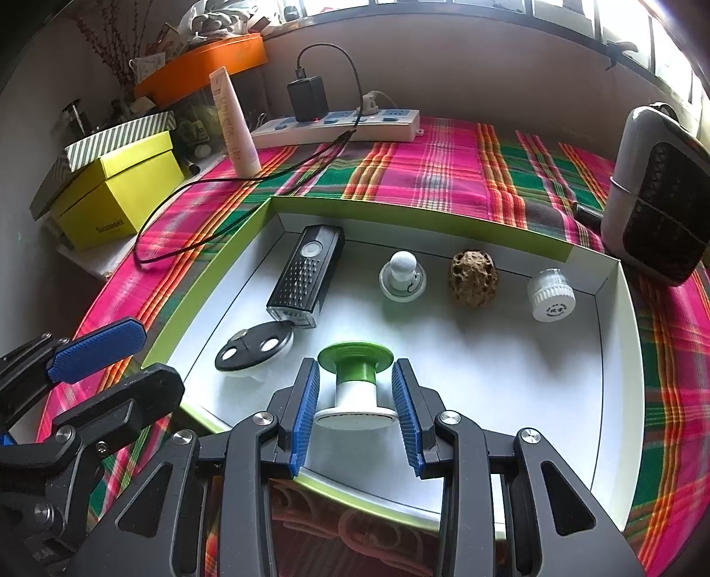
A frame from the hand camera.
Quick one: the white knob near [403, 275] nearer the lens than point [363, 458]? Answer yes or no. -> No.
Estimate the distance that separates point [214, 278] and the brown nut-like ball near [475, 277]. Tell me briefly. -> About 0.147 metres, straight-line.
Let me know whether the white cap near [551, 296] is farther from the camera than 0.07 metres. Answer yes or no. -> Yes.
Distance, the white knob near [403, 275] to the green-and-white spool near [356, 385]? Tell me briefly. -> Roughly 0.062 metres.
Less than 0.2 metres between the lens and point [293, 166]? Answer yes or no. -> No.
Which is closer to where the photo was taken from, the green-and-white spool near [356, 385] or the brown nut-like ball near [475, 277]? Tell me briefly. -> The green-and-white spool.
